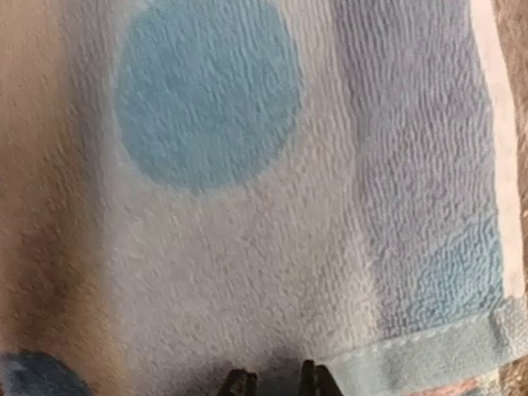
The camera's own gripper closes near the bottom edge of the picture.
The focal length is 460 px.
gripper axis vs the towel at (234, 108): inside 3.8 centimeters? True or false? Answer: False
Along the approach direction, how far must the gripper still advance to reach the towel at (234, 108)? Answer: 1.3 inches from the fingertips.
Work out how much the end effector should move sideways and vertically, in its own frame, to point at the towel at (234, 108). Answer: You'd move 0.4 inches to the left and 2.1 inches up.
